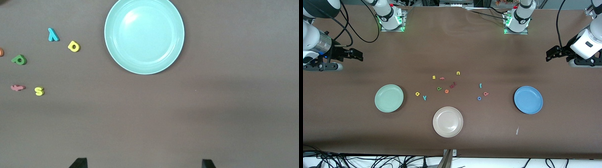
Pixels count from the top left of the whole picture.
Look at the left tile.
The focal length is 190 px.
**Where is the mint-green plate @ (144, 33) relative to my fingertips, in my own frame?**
To get to the mint-green plate @ (144, 33): 2.3 cm to the left, 17.3 cm up and 35.8 cm forward.

